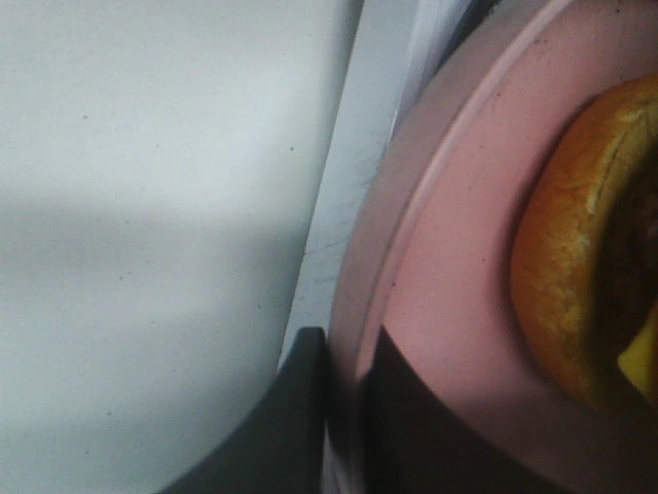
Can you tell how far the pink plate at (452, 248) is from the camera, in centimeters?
It's about 12.9 cm away.

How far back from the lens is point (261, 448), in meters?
The camera is 0.069 m from point (261, 448).

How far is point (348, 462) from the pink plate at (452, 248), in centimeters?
Somewhere around 6.0 cm.

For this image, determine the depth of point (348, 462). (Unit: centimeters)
Maybe 9.0 cm.

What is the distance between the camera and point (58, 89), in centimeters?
Around 14.7 cm.

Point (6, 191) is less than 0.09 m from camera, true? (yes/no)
No

